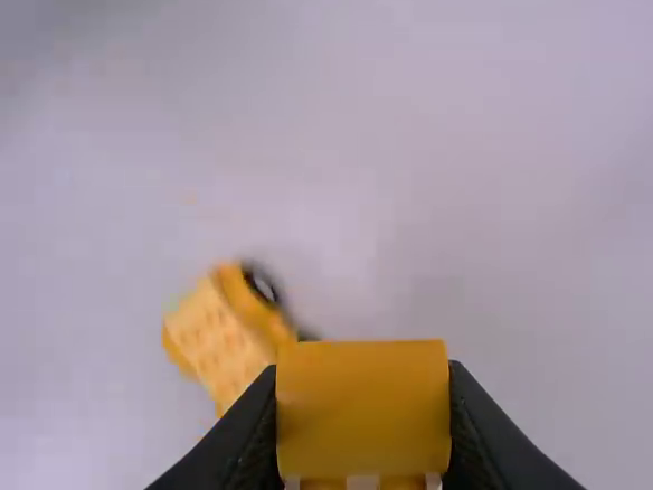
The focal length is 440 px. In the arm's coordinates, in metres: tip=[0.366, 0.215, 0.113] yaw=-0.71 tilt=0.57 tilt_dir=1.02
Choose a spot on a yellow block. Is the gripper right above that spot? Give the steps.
Yellow block: pixel (363, 406)
Spot straight below the gripper: (362, 387)
Error right in the image ≈ 0.002 m
Error up in the image ≈ 0.001 m
Image right, in the arm's axes = (cos(yaw), sin(yaw)) = (cos(-0.71), sin(-0.71)) = (0.758, -0.652)
Image up, in the arm's axes = (-sin(yaw), cos(yaw)) = (0.652, 0.758)
Move = error right · image right + error up · image up = 0.002 · (0.758, -0.652) + 0.001 · (0.652, 0.758) = (0.002, -0.001) m
New position = tip + move = (0.366, 0.215) + (0.002, -0.001) = (0.368, 0.214) m
Length of the move = √(0.002² + (-0.001)²) = 0.002 m
Lined up (within 0.02 m)? 0.002 < 0.02, so yes
